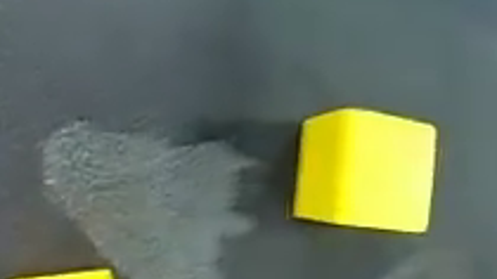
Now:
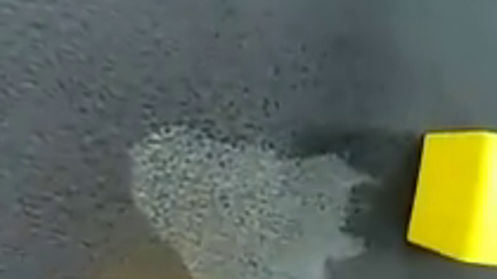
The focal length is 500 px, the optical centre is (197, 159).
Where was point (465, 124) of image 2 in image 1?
[337, 106]
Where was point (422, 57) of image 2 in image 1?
[302, 54]
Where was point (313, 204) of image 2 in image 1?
[205, 185]
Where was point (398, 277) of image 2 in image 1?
[294, 252]
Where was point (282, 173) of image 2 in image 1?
[176, 159]
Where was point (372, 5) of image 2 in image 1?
[254, 10]
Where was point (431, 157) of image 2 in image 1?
[308, 138]
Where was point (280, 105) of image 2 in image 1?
[171, 100]
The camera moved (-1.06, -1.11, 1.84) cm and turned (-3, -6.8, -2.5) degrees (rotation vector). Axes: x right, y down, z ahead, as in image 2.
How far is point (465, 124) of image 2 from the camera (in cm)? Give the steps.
Same point in image 1: (337, 106)
Lens distortion: too large to triangulate
Depth by eye ≈ 13.1 cm
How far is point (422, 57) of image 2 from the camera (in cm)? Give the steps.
Same point in image 1: (302, 54)
Lens distortion: too large to triangulate
Depth by eye ≈ 12.9 cm
